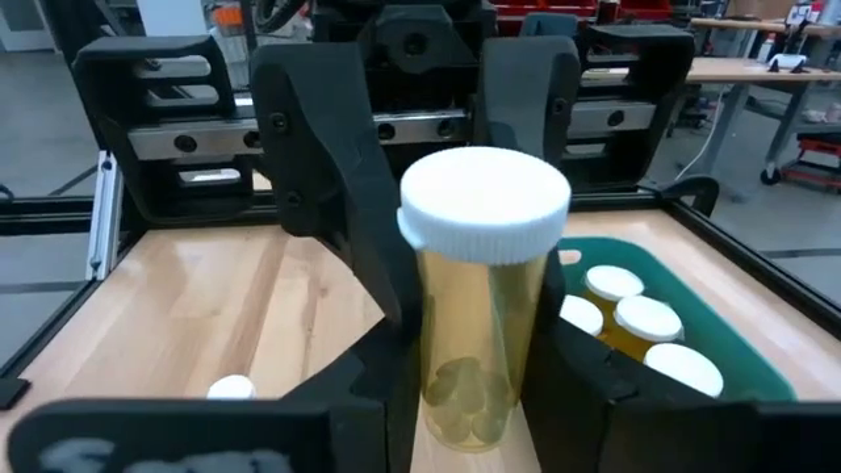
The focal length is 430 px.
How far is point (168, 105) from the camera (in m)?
0.128
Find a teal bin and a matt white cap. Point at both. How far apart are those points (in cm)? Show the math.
Teal bin: at (754, 382), depth ≈ 26.2 cm
Matt white cap: at (611, 281), depth ≈ 35.1 cm
Difference in the image plane ≈ 7.4 cm
Depth difference = 35.1 − 26.2 = 8.9 cm
Distance = √(difference in the image plane² + depth difference²) = √(7.4² + 8.9²) = 11.6 cm
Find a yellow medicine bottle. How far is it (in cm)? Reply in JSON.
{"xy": [647, 321], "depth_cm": 30.8}
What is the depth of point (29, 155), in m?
2.886
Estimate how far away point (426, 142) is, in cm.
14.3
